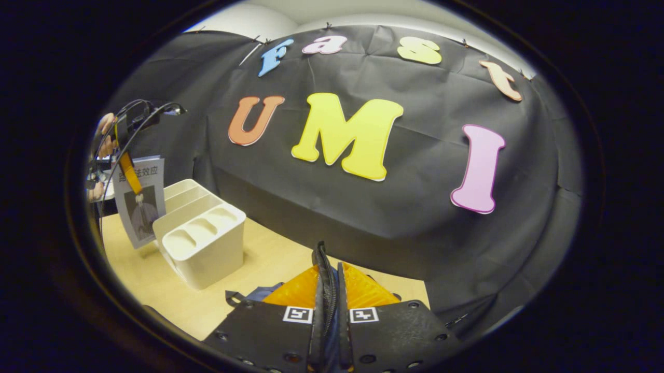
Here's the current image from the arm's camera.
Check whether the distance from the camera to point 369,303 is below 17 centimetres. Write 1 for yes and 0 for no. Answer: 1
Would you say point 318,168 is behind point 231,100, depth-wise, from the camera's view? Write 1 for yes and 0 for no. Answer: 0
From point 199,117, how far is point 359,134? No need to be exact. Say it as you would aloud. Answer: one hundred seven centimetres
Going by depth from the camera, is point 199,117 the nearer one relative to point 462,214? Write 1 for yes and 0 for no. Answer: 0
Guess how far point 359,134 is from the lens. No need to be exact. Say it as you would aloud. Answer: fifty centimetres
